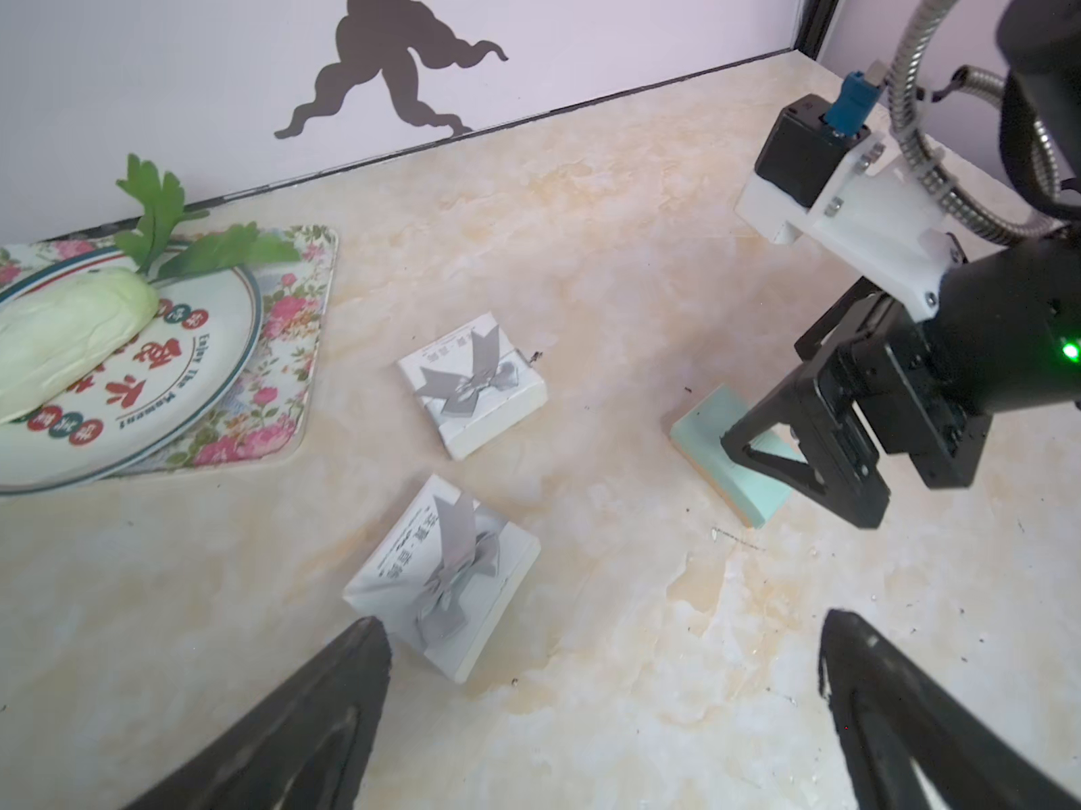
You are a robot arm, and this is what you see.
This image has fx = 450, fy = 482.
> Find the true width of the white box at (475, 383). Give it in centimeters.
7.0 centimeters
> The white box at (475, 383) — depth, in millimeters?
298 millimeters
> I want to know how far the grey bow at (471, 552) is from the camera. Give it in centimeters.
23.9 centimeters
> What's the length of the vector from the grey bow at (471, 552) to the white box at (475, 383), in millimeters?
103 millimeters
